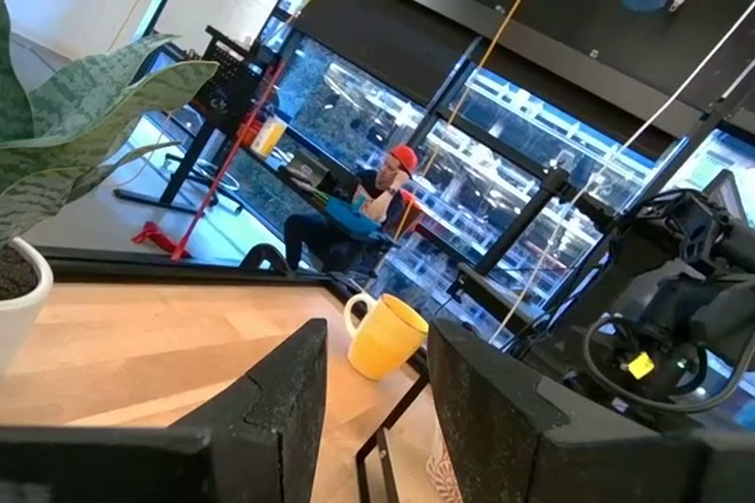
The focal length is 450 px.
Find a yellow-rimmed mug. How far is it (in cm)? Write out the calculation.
Position in the image: (390, 333)
Edge pixels: (349, 361), (403, 302)
Apparent size = √((403 − 349)² + (361 − 302)²) = 80 px
Physical size ≈ 11.4 cm
Distance from the camera = focal length × physical size / apparent size = 450 × 11.4 / 80 = 64.1 cm
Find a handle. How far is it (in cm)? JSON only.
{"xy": [362, 298], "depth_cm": 67.8}
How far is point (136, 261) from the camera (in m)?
0.473
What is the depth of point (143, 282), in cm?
48.2
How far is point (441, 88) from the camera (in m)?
3.218
